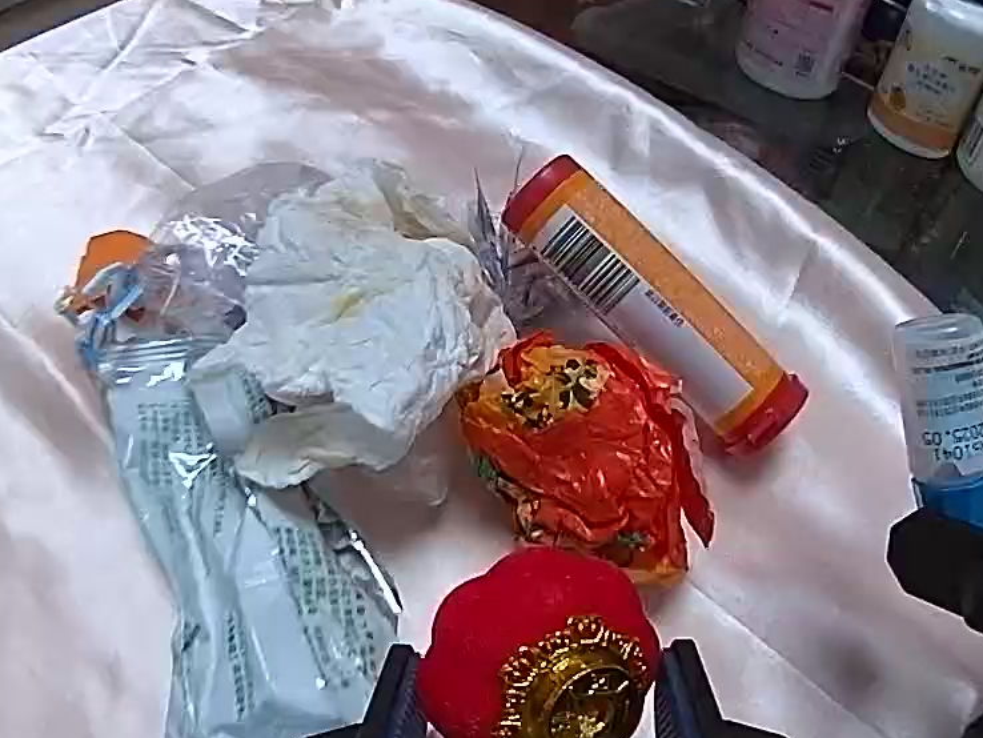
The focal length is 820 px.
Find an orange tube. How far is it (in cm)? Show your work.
Pixel: (652, 297)
Endpoints: (524, 183), (778, 438)
Apparent size = sqrt((778 - 524)^2 + (438 - 183)^2) = 360 px
Physical size: about 10.0 cm
Depth = focal length * physical size / apparent size = 820 * 10.0 / 360 = 22.8 cm
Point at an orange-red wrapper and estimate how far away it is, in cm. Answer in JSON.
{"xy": [585, 450], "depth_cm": 18.7}
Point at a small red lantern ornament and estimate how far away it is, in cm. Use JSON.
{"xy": [538, 690], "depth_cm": 10.6}
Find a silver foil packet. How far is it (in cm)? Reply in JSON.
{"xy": [252, 564], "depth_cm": 17.5}
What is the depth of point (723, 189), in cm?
29.4
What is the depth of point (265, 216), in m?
0.192
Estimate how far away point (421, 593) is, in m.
0.203
